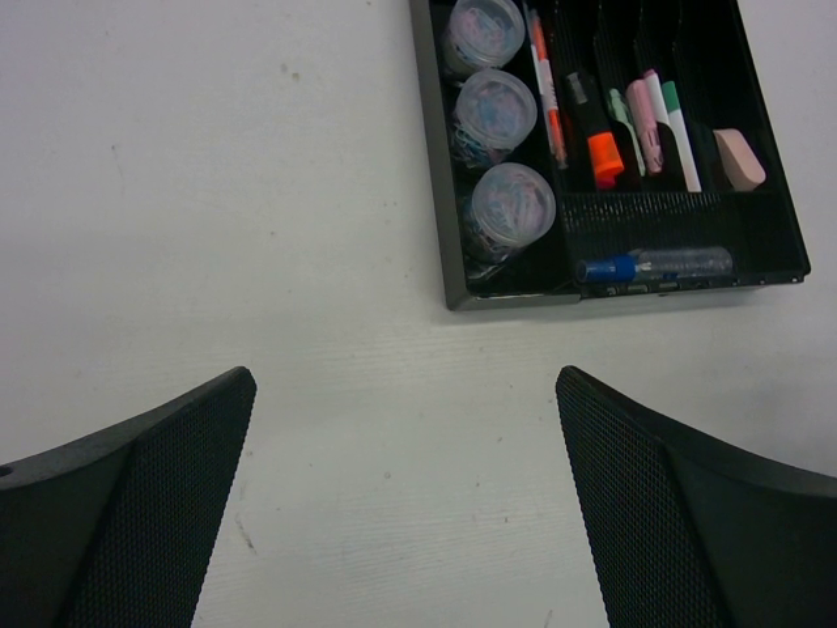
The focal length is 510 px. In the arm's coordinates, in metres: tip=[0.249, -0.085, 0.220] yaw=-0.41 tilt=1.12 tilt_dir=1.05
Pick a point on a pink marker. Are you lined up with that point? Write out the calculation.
Pink marker: at (637, 94)
Where the gripper would land if lowered vertically: (344, 434)
Gap right in the image ≈ 0.239 m
Gap up in the image ≈ 0.289 m
Image right, in the arm's axes = (cos(yaw), sin(yaw)) = (cos(-0.41), sin(-0.41)) = (0.917, -0.399)
Image up, in the arm's axes = (-sin(yaw), cos(yaw)) = (0.399, 0.917)
Move = gap right × image right + gap up × image up = 0.239 × (0.917, -0.399) + 0.289 × (0.399, 0.917) = (0.334, 0.170) m
New position = tip + move = (0.249, -0.085) + (0.334, 0.170) = (0.583, 0.085) m
Length of the move = √(0.334² + 0.170²) = 0.375 m
Lined up (within 0.02 m)? 0.375 ≥ 0.02, so no
